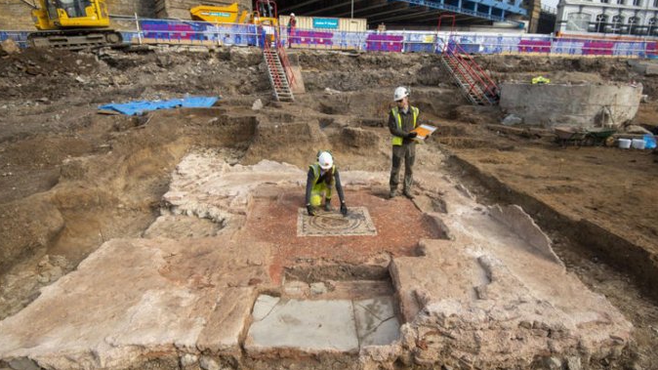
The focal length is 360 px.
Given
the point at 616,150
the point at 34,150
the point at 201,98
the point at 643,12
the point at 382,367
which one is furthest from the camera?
the point at 643,12

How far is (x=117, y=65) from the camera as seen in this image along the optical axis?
15.4m

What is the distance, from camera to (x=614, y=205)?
237 inches

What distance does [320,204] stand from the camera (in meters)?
5.69

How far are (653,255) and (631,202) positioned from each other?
238 cm

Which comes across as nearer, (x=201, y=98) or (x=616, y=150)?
(x=616, y=150)

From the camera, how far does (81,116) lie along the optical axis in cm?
975

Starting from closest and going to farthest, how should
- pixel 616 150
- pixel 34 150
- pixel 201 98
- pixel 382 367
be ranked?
pixel 382 367 < pixel 34 150 < pixel 616 150 < pixel 201 98

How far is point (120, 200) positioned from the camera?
21.2 ft

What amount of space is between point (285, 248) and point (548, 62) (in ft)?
75.0

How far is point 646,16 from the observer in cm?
4086

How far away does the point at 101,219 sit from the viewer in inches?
229

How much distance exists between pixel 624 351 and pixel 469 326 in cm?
148

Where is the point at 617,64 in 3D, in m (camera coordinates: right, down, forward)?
(17.52, -7.29, 21.99)

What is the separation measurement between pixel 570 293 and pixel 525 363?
109 centimetres

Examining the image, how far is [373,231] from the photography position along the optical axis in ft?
16.4

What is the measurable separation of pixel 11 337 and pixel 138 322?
3.17ft

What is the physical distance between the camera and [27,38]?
49.8 ft

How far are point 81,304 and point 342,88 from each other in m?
14.7

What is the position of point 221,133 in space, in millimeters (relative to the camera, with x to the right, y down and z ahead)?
(-2931, -1406, 9869)

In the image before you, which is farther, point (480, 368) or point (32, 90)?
point (32, 90)

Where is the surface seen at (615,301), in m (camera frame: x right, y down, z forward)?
(3.13, 1.27, 3.95)

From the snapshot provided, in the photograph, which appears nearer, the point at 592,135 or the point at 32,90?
the point at 592,135
